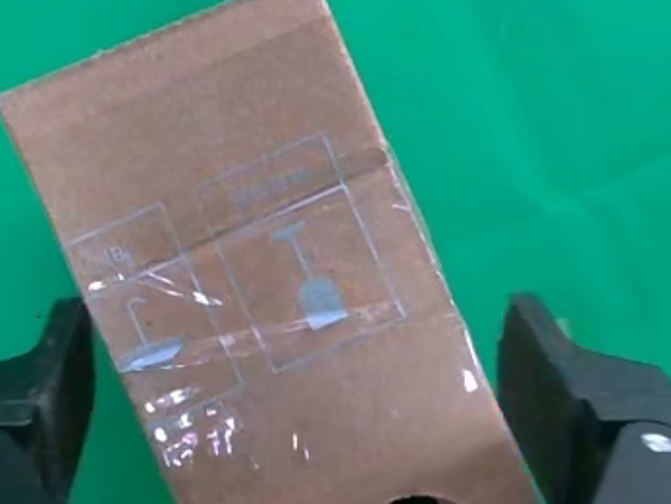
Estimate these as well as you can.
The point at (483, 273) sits 32 cm from the camera.
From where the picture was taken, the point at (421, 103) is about 31 cm away.
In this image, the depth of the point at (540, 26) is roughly 31 cm.
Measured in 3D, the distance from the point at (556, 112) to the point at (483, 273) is 6 cm.
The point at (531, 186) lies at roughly 31 cm from the camera.
